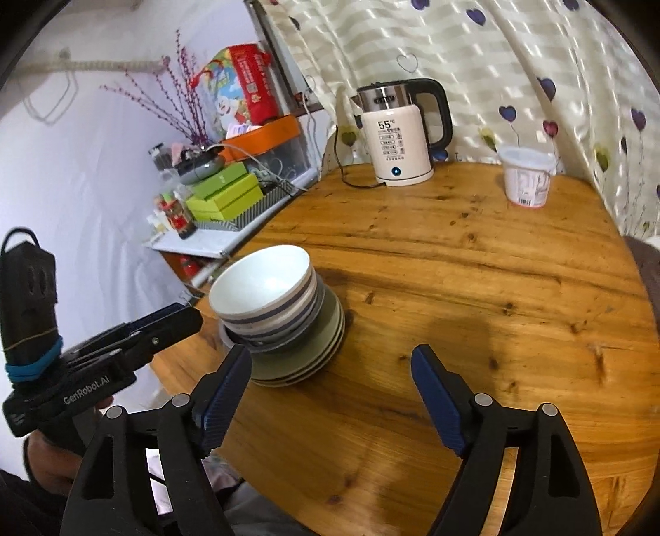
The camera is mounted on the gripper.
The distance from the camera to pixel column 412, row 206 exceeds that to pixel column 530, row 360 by eleven inches.
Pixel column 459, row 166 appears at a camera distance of twenty-one inches.
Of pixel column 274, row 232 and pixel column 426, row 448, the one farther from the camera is pixel column 274, row 232.
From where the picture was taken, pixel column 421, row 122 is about eighteen inches away.
